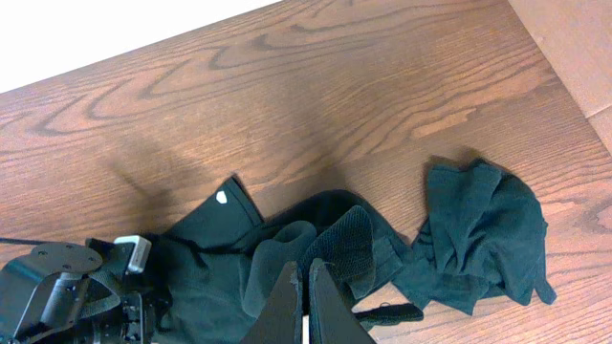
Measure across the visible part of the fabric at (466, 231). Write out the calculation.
Physical span: about 18.1 cm
Edge pixels: (459, 170), (476, 302)
Apparent span = sqrt((476 - 459)^2 + (302 - 170)^2) = 133 px
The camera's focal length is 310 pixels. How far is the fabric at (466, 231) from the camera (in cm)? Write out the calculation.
Depth = focal length * physical span / apparent span = 310 * 18.1 / 133 = 42.2 cm
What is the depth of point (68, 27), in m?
0.502
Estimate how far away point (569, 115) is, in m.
0.498
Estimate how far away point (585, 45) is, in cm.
46.2
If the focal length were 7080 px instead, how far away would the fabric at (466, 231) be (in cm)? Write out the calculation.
Depth = focal length * physical span / apparent span = 7080 * 18.1 / 133 = 963.5 cm
